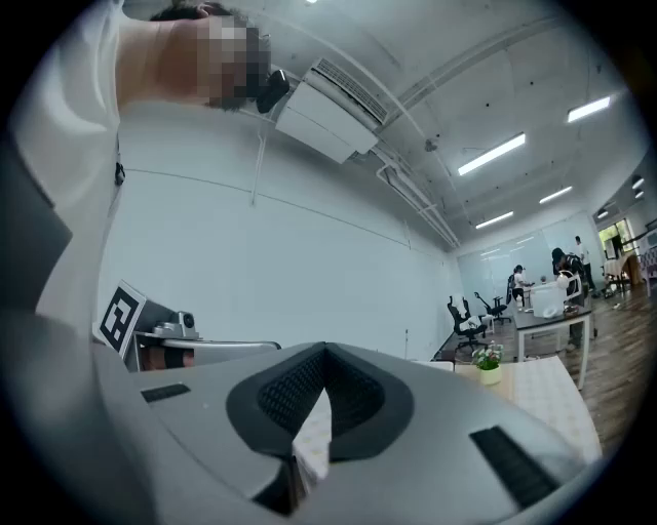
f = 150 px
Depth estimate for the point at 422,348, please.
approximately 72.0 in
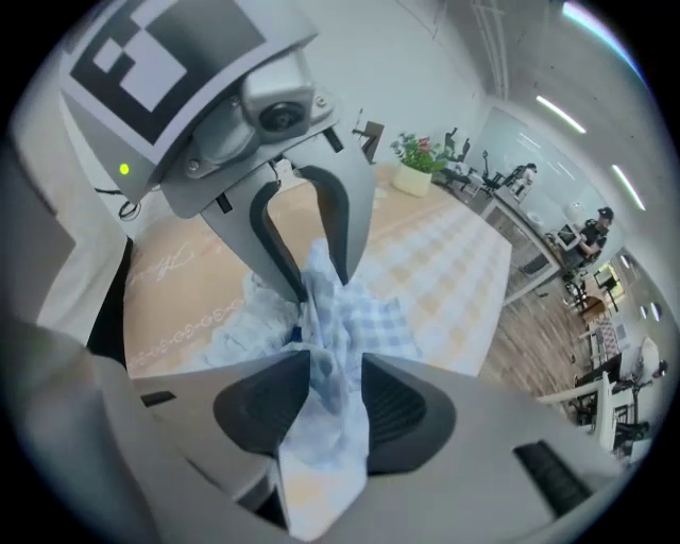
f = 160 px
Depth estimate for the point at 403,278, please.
approximately 10.4 in
